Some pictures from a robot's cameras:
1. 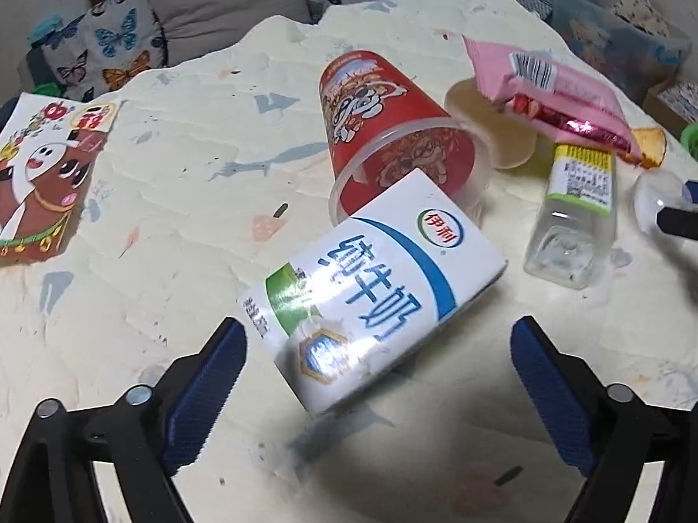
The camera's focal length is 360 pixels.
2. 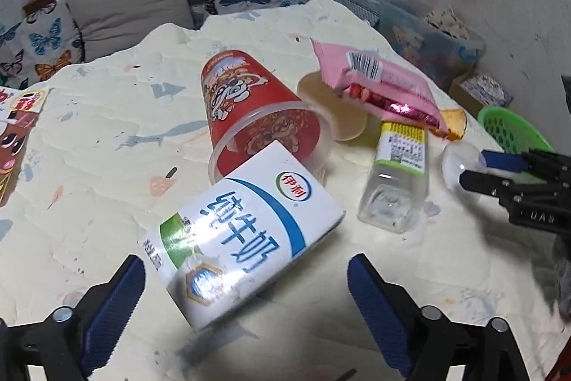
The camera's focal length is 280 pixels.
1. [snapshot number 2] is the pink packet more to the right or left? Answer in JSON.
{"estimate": "right"}
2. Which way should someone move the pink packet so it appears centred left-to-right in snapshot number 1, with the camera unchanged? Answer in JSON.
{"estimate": "left"}
